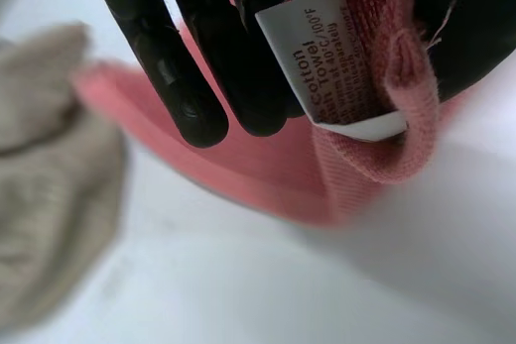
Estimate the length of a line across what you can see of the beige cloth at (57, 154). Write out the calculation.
Physical size ~ 19.1 cm
Endpoints: (57, 26), (57, 304)
Size in pixels = 304 - 26 = 278 px
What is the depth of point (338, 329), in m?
0.181
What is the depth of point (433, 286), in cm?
17.4
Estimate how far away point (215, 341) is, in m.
0.200
